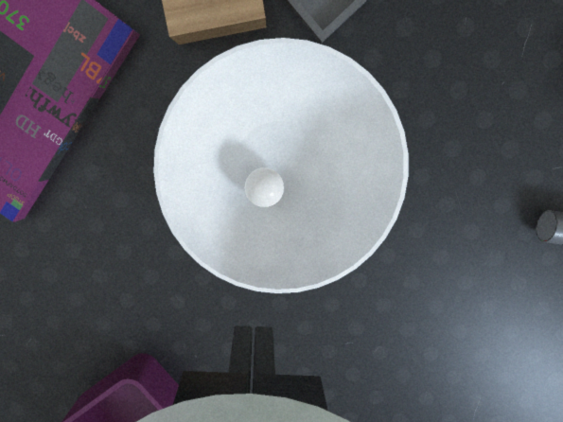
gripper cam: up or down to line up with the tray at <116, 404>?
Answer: down
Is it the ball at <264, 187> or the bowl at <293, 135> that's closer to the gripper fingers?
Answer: ball
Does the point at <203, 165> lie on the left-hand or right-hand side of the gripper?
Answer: left
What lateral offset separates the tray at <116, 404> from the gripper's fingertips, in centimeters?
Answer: left: 13.3
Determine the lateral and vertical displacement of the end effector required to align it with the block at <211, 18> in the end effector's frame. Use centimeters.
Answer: left: 3.3; up: 14.1
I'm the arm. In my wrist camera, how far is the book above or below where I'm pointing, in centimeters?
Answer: up: 9.4
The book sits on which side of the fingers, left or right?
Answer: left
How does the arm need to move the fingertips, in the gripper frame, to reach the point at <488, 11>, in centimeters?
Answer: right: 17.3; up: 15.1; forward: 23.7
